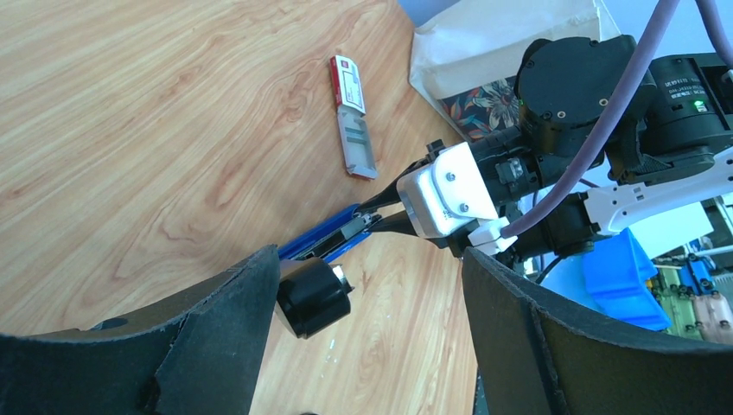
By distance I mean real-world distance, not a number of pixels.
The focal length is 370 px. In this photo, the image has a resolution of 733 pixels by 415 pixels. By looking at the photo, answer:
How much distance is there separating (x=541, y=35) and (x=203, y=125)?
45.5 cm

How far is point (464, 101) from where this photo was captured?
0.586 metres

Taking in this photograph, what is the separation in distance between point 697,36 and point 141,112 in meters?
0.805

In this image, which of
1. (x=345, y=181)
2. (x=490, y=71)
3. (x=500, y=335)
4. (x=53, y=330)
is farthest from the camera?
(x=490, y=71)

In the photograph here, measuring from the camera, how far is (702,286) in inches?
133.39

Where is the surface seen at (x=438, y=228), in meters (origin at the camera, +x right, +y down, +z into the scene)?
(0.038, 0.010, 0.215)

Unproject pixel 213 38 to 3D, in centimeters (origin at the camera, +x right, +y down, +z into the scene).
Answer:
(-14.6, -15.7, 33.8)

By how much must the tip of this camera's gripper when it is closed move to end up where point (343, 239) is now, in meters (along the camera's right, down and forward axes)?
(-0.025, 0.008, 0.186)

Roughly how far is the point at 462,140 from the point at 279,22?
368mm

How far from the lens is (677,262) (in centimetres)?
345.3

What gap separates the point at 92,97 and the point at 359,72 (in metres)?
0.317

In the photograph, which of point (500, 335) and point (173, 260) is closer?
point (500, 335)

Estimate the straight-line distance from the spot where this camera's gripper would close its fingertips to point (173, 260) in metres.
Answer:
0.168

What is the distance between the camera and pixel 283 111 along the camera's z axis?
37.0 centimetres

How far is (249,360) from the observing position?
113 millimetres

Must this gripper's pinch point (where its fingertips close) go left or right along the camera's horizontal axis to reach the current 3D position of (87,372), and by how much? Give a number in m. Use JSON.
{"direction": "left", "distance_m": 0.037}

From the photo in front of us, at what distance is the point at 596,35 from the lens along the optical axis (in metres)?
0.476

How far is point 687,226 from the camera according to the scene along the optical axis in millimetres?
2415

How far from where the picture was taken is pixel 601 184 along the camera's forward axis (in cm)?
53.1

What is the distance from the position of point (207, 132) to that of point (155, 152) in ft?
0.156

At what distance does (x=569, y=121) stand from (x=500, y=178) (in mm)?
76

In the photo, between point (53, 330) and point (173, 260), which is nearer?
point (53, 330)

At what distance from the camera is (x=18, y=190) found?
205 millimetres

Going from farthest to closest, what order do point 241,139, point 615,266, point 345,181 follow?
point 615,266 → point 345,181 → point 241,139

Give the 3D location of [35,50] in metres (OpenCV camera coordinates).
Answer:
(-0.213, -0.101, 0.234)

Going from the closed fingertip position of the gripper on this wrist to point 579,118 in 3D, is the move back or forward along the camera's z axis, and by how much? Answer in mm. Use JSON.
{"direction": "forward", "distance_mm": 57}

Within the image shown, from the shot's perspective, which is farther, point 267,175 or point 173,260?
point 267,175
